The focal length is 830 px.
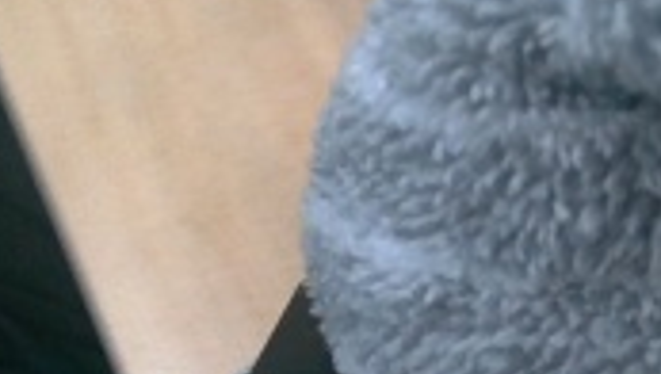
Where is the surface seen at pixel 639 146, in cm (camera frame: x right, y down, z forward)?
(2.4, -0.3, 6.2)

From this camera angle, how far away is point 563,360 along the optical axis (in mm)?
66

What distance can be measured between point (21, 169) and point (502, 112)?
25.8 centimetres

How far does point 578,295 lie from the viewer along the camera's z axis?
0.07 meters

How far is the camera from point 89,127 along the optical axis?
182 millimetres

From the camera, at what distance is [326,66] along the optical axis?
0.551 feet

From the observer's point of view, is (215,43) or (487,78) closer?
(487,78)

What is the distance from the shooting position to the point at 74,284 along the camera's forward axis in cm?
27.5

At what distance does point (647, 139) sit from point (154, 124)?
0.422 ft

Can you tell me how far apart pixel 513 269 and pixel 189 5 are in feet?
0.44

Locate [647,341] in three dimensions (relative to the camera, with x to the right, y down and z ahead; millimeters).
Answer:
(26, 13, 64)

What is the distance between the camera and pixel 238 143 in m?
0.17

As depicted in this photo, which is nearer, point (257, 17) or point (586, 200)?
point (586, 200)

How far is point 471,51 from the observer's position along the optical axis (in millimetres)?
67

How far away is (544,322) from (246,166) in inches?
4.12

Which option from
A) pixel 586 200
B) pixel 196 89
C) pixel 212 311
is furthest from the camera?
pixel 196 89

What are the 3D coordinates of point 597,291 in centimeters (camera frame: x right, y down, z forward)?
(2.2, 0.8, 6.5)

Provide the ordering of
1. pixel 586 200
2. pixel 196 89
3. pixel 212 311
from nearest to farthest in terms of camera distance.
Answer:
pixel 586 200 < pixel 212 311 < pixel 196 89

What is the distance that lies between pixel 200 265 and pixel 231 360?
0.02 m

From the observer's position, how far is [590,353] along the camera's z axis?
0.07m

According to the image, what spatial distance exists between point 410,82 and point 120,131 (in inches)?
4.65

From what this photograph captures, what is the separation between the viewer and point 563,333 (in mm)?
66
